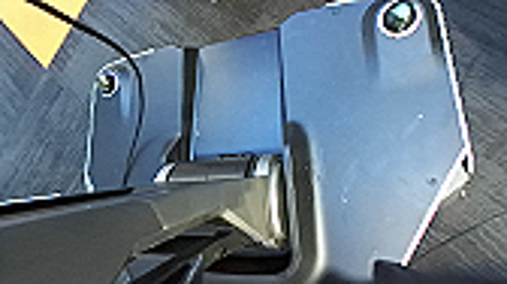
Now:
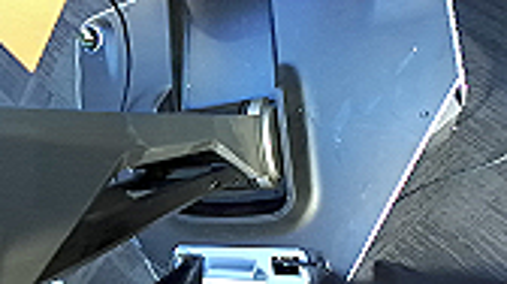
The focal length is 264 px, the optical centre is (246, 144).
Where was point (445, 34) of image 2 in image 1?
[448, 103]
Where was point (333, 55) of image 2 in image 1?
[340, 117]
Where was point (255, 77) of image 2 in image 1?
[262, 131]
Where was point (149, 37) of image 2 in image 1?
[162, 87]
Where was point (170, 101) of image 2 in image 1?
[179, 149]
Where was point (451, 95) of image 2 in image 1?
[457, 164]
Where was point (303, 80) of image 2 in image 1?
[309, 137]
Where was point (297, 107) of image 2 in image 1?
[303, 165]
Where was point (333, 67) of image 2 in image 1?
[340, 128]
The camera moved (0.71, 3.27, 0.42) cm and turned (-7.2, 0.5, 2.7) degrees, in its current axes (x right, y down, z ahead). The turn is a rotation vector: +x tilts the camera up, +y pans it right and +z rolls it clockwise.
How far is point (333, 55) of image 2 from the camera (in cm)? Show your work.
Match in image 1: (340, 117)
Lens distortion: small
Without the rotation = (340, 117) rotated by (7.2, -0.5, -2.7) degrees = (337, 79)
Disparity in y = 79 - 55 = 24 px
Pixels from centre = 79 - 144 = -65 px
Depth = (focal length * move down - pixels from centre * move ahead) / disparity = (264 * 3.27 - (-65) * 0.42) / 24 = (863.28 - (-27.3)) / 24 = 890.58 / 24 = 37.1 cm
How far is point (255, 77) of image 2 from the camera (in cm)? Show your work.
Match in image 1: (262, 131)
Lens distortion: small
Without the rotation = (262, 131) rotated by (7.2, -0.5, -2.7) degrees = (258, 97)
Disparity in y = 97 - 77 = 20 px
Pixels from centre = 97 - 144 = -47 px
Depth = (focal length * move down - pixels from centre * move ahead) / disparity = (264 * 3.27 - (-47) * 0.42) / 20 = (863.28 - (-19.74)) / 20 = 883.02 / 20 = 44.2 cm
